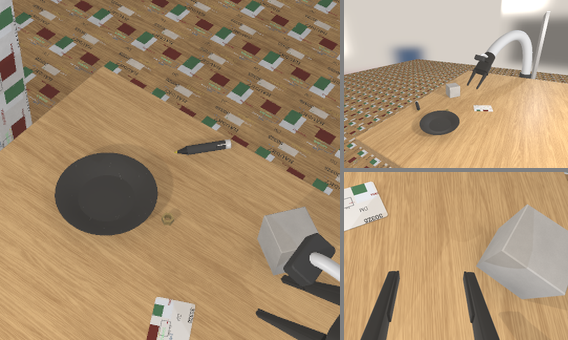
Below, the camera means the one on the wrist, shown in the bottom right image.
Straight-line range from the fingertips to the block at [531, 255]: 90 millimetres.
